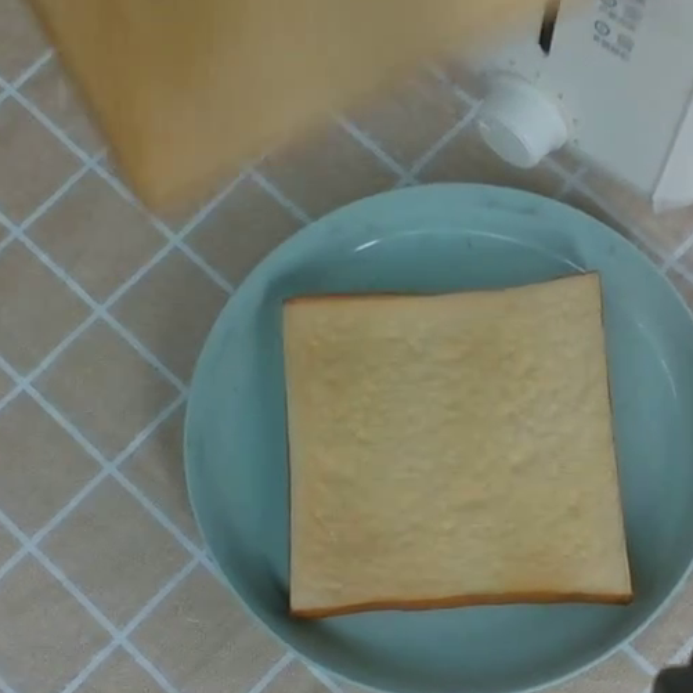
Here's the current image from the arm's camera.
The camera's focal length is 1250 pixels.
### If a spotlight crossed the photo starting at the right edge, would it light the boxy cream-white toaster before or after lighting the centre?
before

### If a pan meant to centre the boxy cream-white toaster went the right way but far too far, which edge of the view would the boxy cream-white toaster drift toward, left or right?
left

